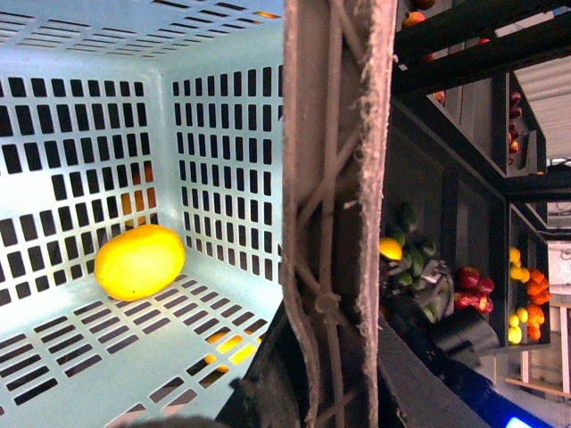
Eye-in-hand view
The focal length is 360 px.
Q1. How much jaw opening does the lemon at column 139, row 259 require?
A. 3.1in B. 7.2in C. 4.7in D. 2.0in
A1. A

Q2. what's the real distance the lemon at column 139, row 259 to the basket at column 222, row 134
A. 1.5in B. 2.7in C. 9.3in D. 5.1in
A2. D

